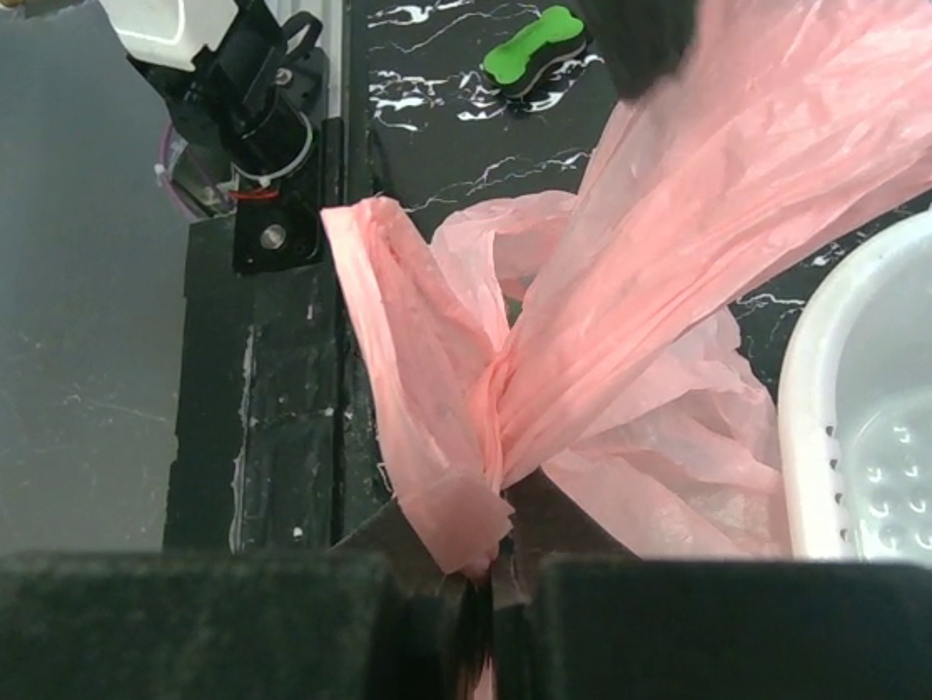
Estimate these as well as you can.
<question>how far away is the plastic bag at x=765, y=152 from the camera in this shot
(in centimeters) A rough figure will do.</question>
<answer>Depth: 10 cm.</answer>
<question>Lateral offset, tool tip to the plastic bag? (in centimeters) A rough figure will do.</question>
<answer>Should be 4 cm right.</answer>
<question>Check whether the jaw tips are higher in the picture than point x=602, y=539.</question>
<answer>Yes.</answer>
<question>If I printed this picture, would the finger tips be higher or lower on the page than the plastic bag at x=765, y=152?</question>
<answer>In the picture, the finger tips appear lower than the plastic bag at x=765, y=152.</answer>
